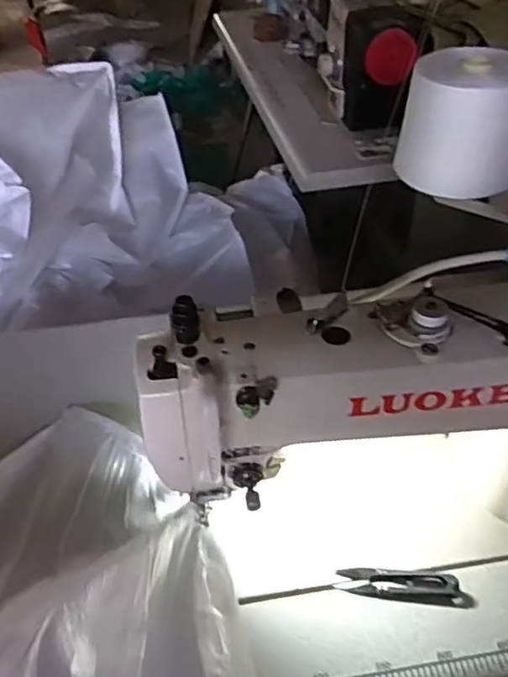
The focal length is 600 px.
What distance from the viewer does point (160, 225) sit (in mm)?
1513

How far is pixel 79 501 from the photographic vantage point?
22.58 inches

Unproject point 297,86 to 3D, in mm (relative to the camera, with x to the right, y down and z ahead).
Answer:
(106, -622, 1489)

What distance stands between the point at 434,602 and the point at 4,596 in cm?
36.4

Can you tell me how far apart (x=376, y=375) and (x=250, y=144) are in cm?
217.3

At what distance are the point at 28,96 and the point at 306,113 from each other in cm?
63.0

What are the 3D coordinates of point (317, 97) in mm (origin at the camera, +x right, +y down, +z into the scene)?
(149, -570, 1432)

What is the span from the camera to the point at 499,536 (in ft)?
2.019

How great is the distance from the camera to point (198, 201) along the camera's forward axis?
1549 millimetres

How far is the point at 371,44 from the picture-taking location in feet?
3.836

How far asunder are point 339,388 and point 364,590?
21.4 cm

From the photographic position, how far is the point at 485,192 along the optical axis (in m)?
0.854

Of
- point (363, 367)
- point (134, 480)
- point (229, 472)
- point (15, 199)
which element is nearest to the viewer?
point (363, 367)

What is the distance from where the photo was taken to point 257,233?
5.034 ft

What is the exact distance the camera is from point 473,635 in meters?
0.501

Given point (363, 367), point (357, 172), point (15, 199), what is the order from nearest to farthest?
point (363, 367) → point (15, 199) → point (357, 172)

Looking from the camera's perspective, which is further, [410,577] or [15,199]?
[15,199]

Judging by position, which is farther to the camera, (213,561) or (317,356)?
(213,561)

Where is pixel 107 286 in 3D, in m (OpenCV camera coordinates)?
(-0.309, -0.108, 1.247)

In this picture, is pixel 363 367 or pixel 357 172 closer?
pixel 363 367

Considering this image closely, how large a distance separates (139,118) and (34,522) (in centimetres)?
128.4

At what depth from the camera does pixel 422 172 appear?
88.6cm

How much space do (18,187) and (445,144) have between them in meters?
0.708
